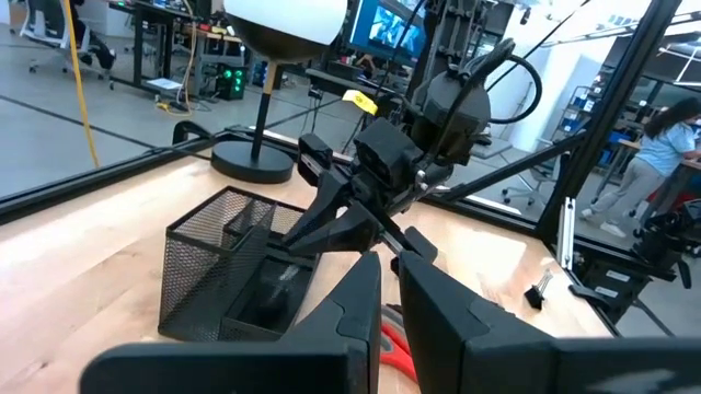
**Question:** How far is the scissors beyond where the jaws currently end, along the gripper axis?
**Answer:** approx. 16.2 cm

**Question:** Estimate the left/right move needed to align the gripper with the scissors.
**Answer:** right: 2.8 cm

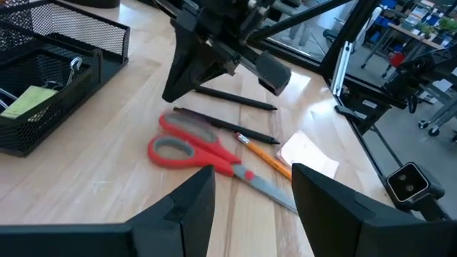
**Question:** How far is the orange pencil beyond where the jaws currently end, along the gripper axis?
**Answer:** approx. 15.9 cm

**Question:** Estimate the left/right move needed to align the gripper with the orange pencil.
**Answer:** right: 2.0 cm

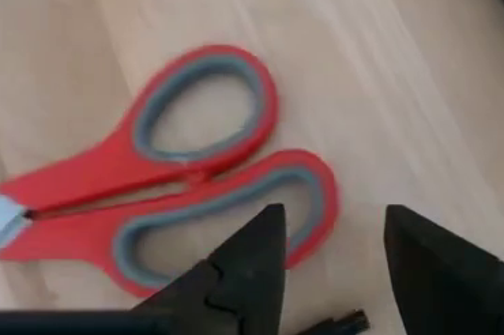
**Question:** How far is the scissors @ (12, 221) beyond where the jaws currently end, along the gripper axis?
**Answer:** approx. 2.2 cm

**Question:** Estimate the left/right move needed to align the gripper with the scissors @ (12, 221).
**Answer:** left: 9.6 cm

